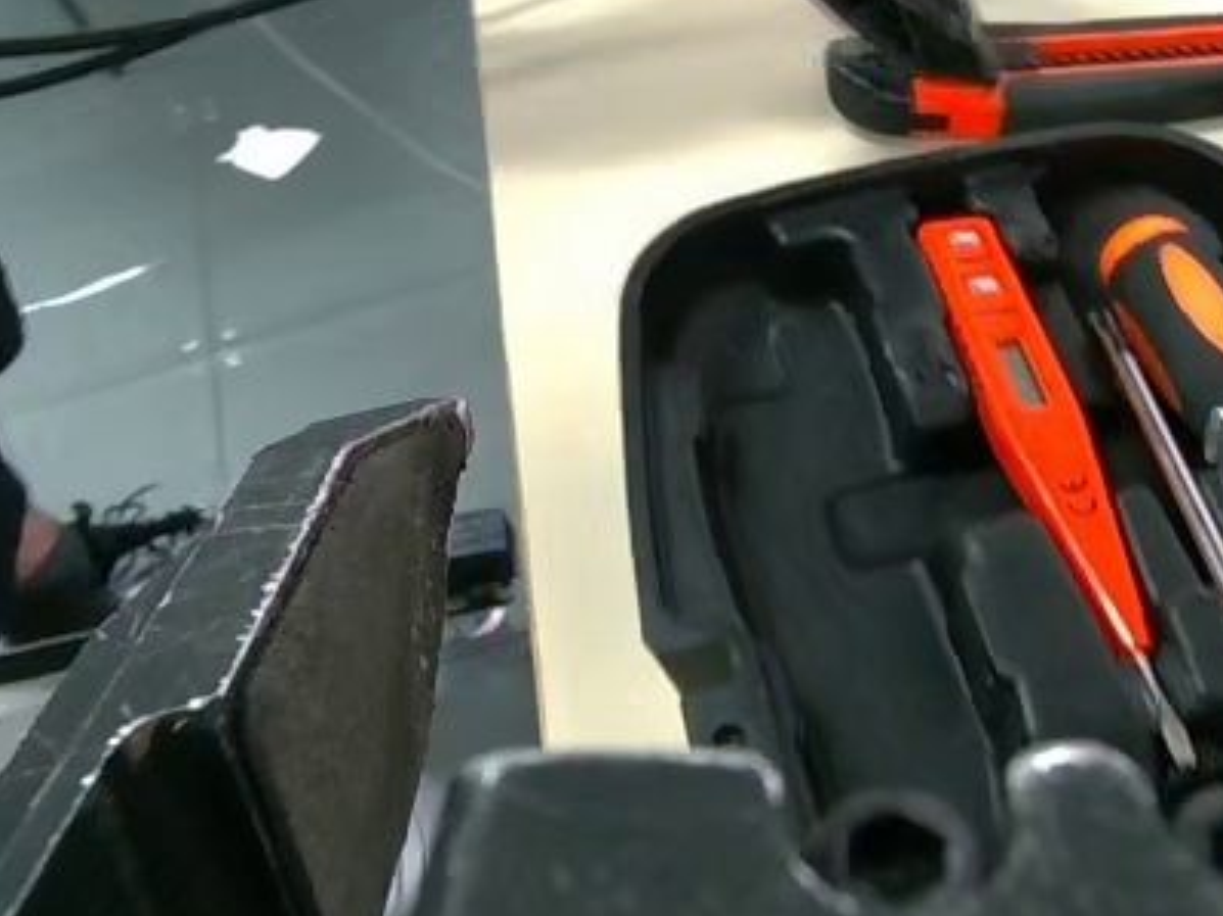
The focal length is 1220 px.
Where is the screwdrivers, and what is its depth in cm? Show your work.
Position in the image: (1037, 415)
Endpoints: (1028, 509), (1106, 473)
Size in the image = sqrt((1106 - 1028)**2 + (509 - 473)**2) = 86 px
True size ~ 1.6 cm
Distance from the camera = focal length * true size / size in the image = 1220 * 1.6 / 86 = 22.7 cm
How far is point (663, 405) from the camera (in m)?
0.235
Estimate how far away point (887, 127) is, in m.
0.308
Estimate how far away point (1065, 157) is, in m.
0.268
